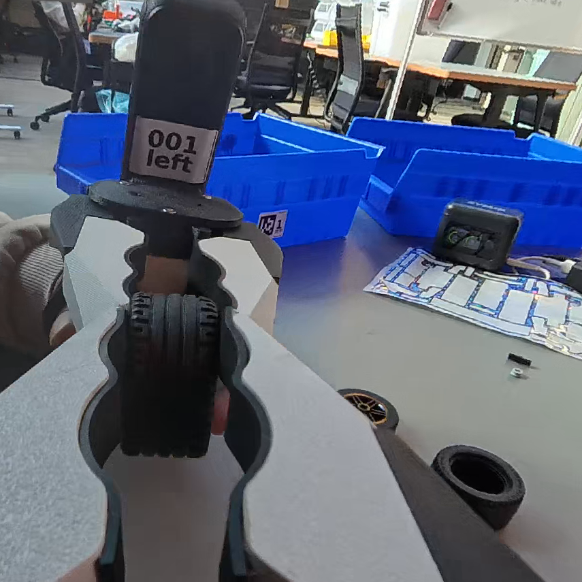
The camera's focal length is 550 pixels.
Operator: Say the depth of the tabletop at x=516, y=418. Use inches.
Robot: approx. 15.4 in
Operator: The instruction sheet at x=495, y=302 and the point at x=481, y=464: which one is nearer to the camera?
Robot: the point at x=481, y=464
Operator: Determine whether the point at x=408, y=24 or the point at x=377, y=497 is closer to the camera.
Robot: the point at x=377, y=497
